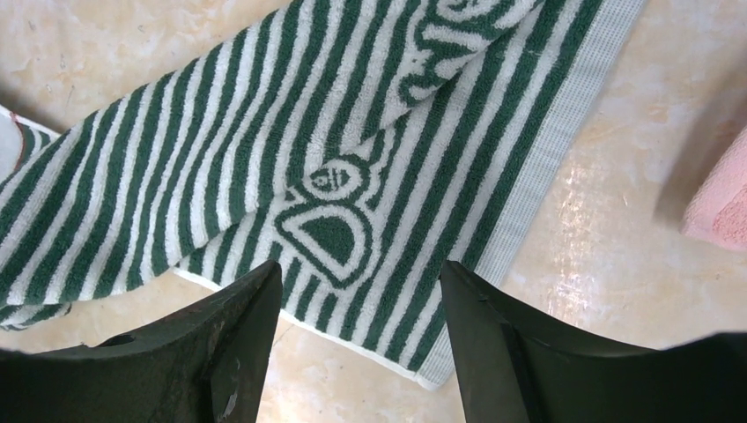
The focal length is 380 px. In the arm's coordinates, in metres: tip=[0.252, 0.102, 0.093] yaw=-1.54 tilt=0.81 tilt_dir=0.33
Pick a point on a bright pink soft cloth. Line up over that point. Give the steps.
Bright pink soft cloth: pixel (714, 222)
Spot straight below the gripper: (407, 235)
Error right in the image: about 0.144 m
Error up in the image: about 0.016 m
Image right, in the arm's axes = (cos(yaw), sin(yaw)) = (cos(-1.54), sin(-1.54)) = (0.031, -1.000)
Image up, in the arm's axes = (-sin(yaw), cos(yaw)) = (1.000, 0.031)
Move = error right * image right + error up * image up = 0.144 * (0.031, -1.000) + 0.016 * (1.000, 0.031) = (0.020, -0.144) m
Target = tip + move = (0.252, 0.102) + (0.020, -0.144) = (0.272, -0.042) m
Length of the move = sqrt(0.020^2 + (-0.144)^2) = 0.145 m
Lined up to begin with (within 0.02 m)? 0.145 >= 0.02, so no
